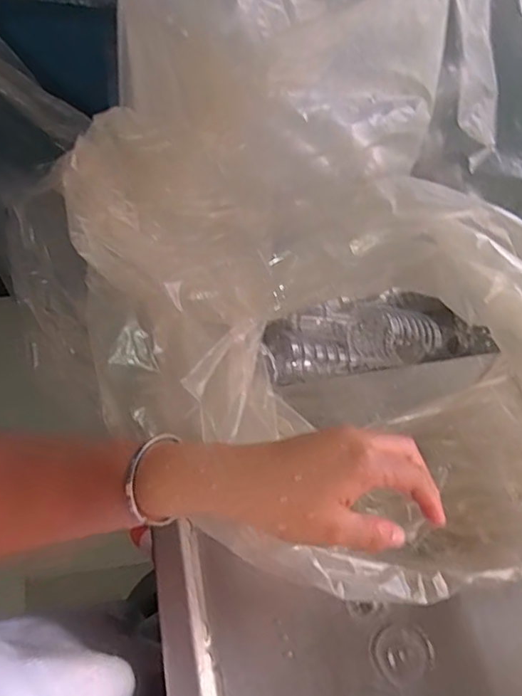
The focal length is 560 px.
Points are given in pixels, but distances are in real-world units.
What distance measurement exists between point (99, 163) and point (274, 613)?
0.418 metres

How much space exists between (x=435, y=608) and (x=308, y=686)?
0.125 m

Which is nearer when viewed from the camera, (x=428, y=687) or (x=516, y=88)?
(x=428, y=687)

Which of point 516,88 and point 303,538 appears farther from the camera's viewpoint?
point 516,88

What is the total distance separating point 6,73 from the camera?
3.315 ft

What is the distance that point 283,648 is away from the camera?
476mm

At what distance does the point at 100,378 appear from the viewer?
0.508 m

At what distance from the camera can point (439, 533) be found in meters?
0.507

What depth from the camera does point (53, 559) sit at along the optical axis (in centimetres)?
130.5

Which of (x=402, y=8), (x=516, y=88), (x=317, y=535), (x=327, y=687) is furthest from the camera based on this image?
(x=516, y=88)

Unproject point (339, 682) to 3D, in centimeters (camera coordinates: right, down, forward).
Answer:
(6.4, 27.3, 46.5)

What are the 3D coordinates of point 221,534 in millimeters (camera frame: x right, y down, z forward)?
(-33, 158, 480)

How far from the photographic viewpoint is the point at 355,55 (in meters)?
0.432

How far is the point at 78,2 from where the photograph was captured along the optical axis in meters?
0.979

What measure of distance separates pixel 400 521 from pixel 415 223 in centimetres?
26.0

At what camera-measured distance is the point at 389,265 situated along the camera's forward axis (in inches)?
17.19

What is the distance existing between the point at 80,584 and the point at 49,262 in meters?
0.963

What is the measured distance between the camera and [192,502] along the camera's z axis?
1.099 feet

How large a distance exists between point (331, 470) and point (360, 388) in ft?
0.892

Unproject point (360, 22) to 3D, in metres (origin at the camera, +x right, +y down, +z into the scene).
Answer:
(0.075, -0.245, 0.417)

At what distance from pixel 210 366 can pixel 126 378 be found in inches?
2.96

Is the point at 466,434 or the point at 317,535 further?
the point at 466,434

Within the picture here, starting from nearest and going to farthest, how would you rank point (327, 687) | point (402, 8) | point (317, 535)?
1. point (317, 535)
2. point (402, 8)
3. point (327, 687)
